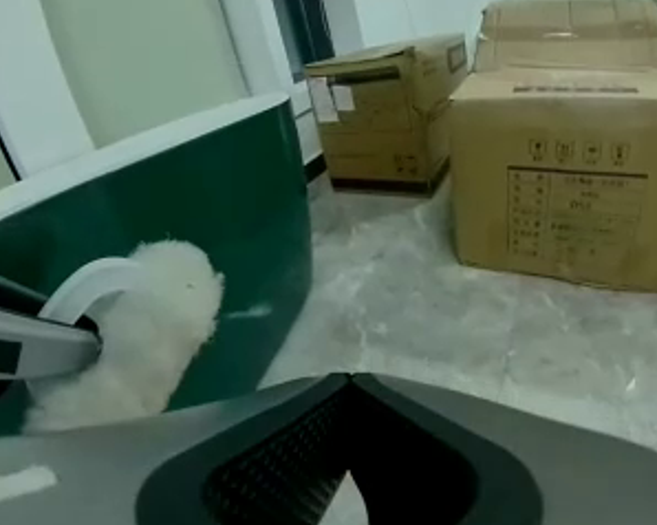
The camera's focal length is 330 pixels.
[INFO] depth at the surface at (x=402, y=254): 0.962 metres.
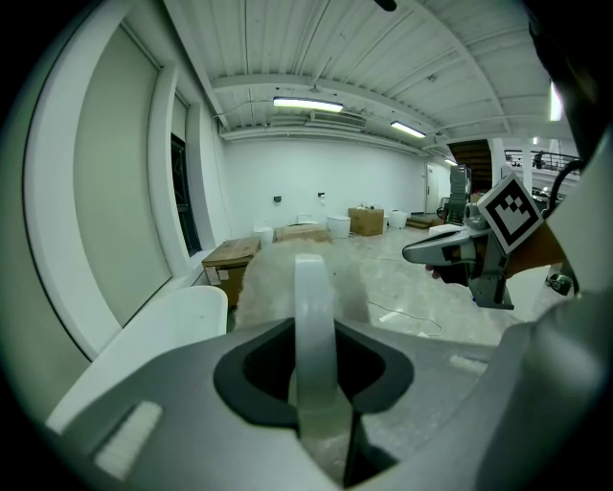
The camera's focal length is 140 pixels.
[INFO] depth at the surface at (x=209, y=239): 1.757 metres.
